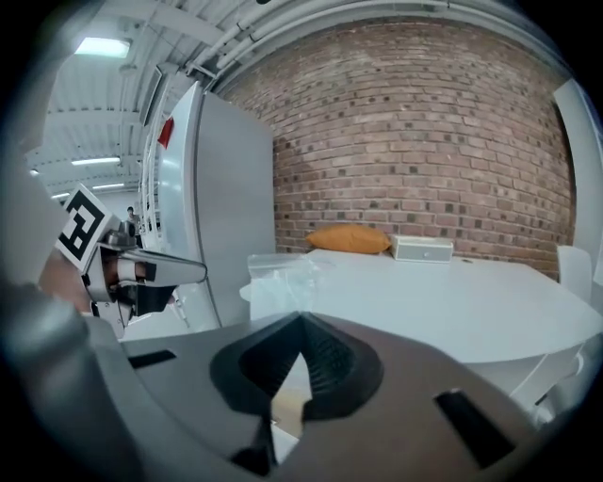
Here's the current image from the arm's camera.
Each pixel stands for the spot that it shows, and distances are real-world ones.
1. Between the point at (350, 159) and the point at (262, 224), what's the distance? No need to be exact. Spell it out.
Six hundred twenty-nine millimetres.
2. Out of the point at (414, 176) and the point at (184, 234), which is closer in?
The point at (184, 234).
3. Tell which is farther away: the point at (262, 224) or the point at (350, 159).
The point at (262, 224).
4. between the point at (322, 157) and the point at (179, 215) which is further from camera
The point at (322, 157).
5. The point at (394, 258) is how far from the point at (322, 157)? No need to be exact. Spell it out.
Six hundred sixty-six millimetres.
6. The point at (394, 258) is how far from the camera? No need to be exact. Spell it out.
Five hundred fifty millimetres.
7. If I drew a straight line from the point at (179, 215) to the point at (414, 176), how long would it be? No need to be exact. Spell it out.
One thousand sixty-five millimetres.
